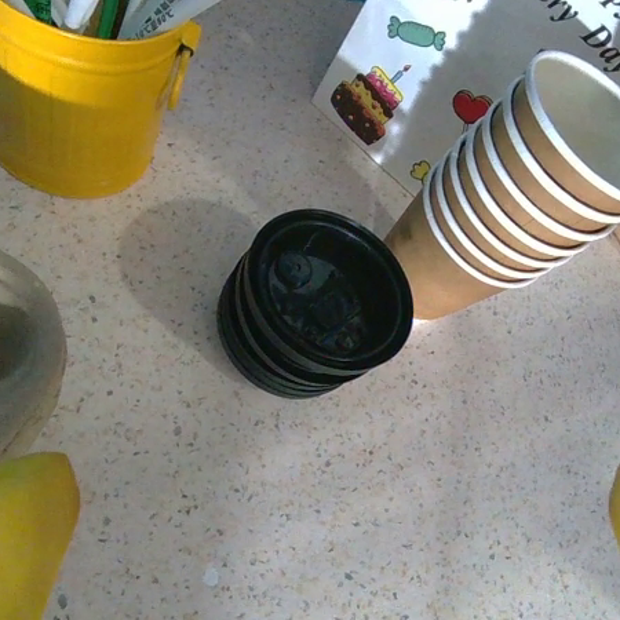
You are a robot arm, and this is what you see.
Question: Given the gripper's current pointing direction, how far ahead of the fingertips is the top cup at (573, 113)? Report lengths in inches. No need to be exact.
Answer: around 7 inches

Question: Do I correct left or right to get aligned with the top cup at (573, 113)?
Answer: right

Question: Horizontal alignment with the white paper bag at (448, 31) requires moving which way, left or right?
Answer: right

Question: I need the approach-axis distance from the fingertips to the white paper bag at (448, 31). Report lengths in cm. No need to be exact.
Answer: around 31 centimeters

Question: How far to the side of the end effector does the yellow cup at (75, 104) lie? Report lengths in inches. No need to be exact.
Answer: 5 inches left

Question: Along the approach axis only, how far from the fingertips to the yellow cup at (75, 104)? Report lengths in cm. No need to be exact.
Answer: around 19 centimeters

